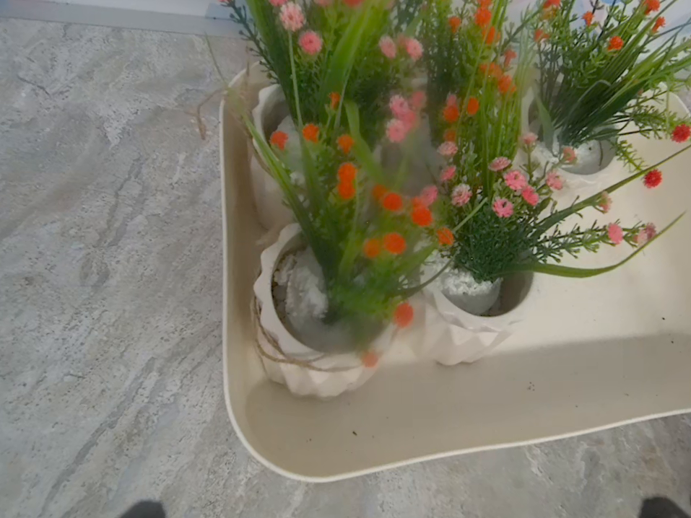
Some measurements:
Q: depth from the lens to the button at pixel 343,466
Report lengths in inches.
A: The camera can't see the button from here.
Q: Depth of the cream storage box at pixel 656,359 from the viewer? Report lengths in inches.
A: approx. 14.1 inches
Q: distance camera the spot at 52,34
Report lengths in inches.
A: approx. 16.3 inches
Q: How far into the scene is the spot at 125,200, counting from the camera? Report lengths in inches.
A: approx. 14.3 inches
